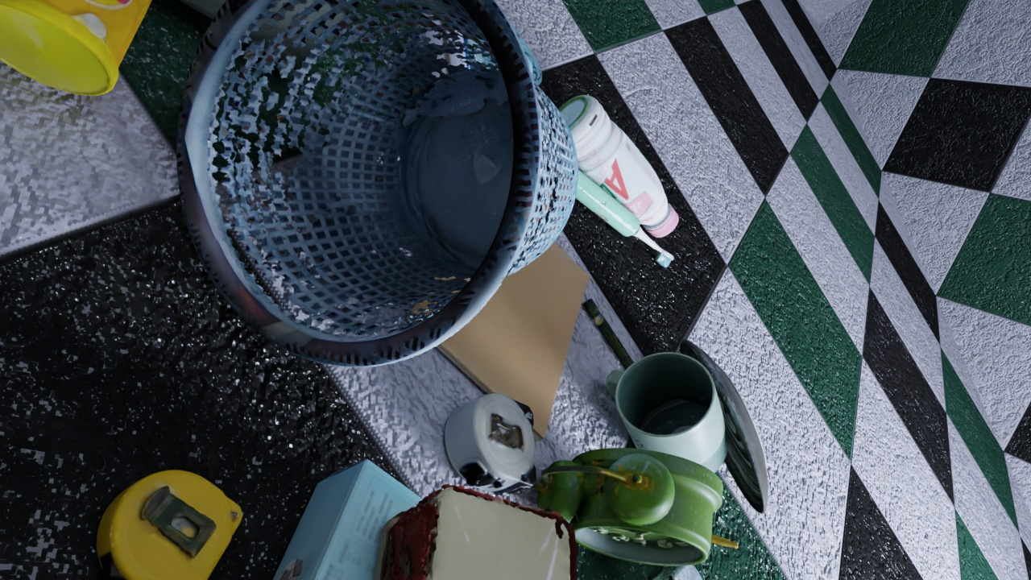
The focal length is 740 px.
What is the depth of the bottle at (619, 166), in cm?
84.2
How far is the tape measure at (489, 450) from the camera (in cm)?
52.5
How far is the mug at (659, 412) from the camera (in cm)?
66.0
